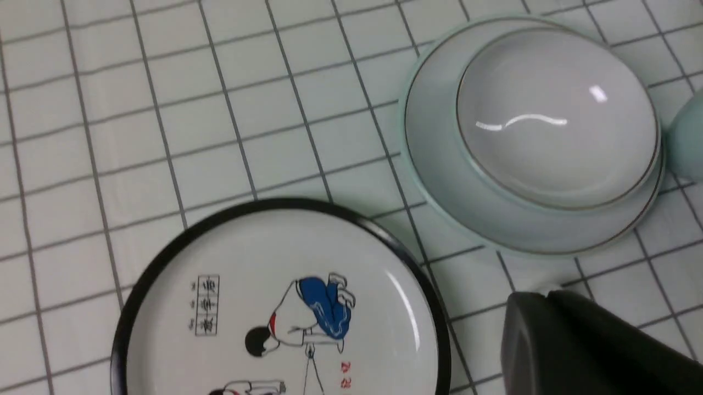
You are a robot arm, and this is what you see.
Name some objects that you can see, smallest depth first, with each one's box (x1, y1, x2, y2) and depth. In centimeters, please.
- white plate with black rim: [111, 199, 451, 395]; 30.3 cm
- white bowl: [398, 15, 664, 256]; 32.7 cm
- white bowl: [455, 27, 661, 210]; 33.6 cm

